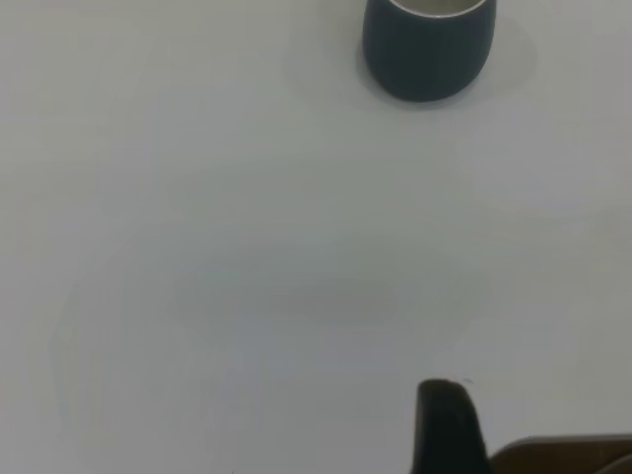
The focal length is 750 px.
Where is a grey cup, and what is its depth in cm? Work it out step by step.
Pixel: (430, 24)
Endpoints: (363, 29), (494, 29)
Size in the image = 494 - 363 = 131 px
Real size ≈ 8.8 cm
Distance from the camera = focal length * real size / size in the image = 750 * 8.8 / 131 = 50.4 cm
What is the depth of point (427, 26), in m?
0.475
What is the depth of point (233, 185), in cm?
53.0
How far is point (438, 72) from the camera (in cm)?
51.6
